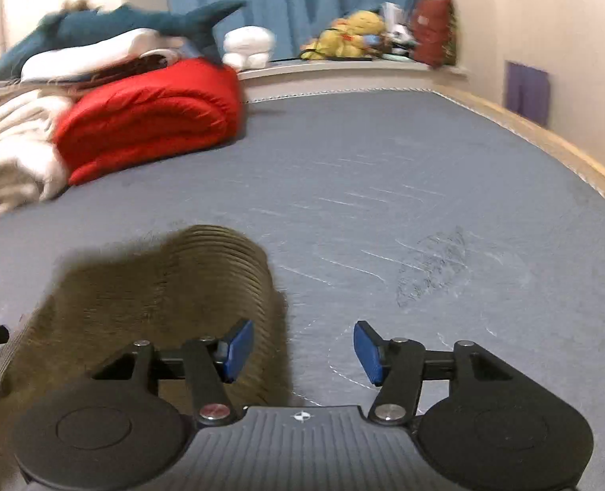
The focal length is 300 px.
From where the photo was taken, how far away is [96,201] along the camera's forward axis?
2.104 ft

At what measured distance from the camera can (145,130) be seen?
67.6 cm

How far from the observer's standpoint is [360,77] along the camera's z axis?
1.14 metres

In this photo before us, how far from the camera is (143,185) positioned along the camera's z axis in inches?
25.72

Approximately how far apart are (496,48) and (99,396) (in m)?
1.67

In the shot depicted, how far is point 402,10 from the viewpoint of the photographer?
4.034ft

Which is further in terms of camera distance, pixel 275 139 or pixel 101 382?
pixel 275 139

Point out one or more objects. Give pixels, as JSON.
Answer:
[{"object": "pants", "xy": [147, 292]}]

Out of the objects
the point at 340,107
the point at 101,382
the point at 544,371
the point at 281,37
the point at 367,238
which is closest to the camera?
the point at 101,382

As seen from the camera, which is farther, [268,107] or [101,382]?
[268,107]

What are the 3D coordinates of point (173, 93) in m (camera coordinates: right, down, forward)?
(-0.322, -0.382, 0.626)

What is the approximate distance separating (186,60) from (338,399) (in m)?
0.97

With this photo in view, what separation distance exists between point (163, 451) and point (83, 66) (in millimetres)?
1055

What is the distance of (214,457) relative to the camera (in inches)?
1.66

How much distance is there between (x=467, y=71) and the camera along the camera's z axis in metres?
1.07

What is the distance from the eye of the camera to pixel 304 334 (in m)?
0.28

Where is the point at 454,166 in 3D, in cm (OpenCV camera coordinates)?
(30.8, -16.4, 53.6)

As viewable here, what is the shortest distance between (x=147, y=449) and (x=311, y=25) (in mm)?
1947
